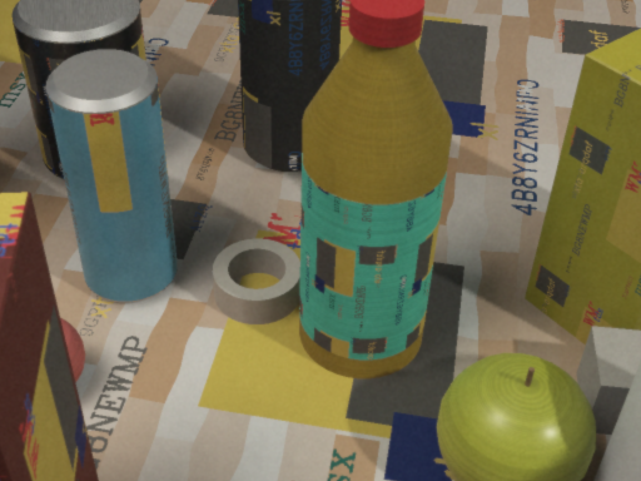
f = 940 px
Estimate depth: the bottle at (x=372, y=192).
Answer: About 40.3 centimeters.
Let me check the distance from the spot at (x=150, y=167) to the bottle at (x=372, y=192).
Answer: About 12.6 centimeters.
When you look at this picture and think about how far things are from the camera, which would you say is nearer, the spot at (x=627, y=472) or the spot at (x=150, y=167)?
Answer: The spot at (x=627, y=472).
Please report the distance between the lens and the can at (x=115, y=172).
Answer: About 45.7 centimeters.
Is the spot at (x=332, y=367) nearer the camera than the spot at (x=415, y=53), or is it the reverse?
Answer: The spot at (x=415, y=53).
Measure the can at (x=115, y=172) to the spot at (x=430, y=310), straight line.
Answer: About 18.9 centimeters.
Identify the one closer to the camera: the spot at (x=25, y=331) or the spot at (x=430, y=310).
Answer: The spot at (x=25, y=331).
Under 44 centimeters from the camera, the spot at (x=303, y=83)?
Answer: No.
